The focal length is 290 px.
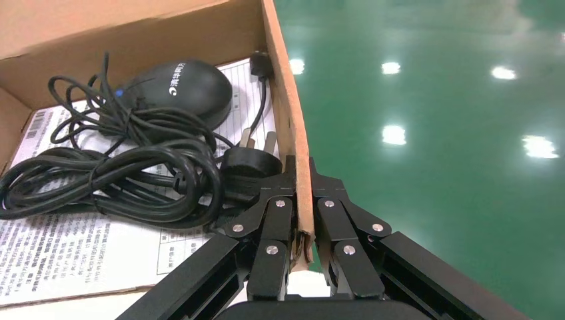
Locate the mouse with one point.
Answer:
(180, 87)

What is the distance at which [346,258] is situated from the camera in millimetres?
84
